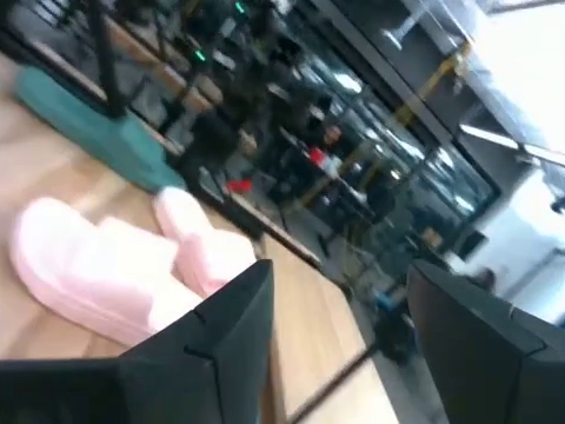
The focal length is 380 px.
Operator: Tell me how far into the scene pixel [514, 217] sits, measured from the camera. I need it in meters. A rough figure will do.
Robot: Somewhere near 4.34 meters.
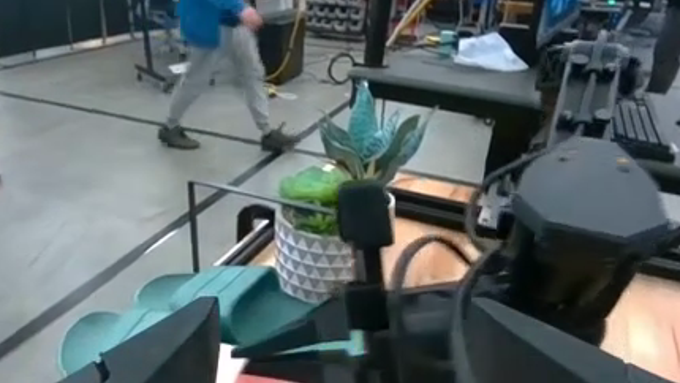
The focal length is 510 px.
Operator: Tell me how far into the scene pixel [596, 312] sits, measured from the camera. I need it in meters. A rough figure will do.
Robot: Somewhere near 0.26 meters.
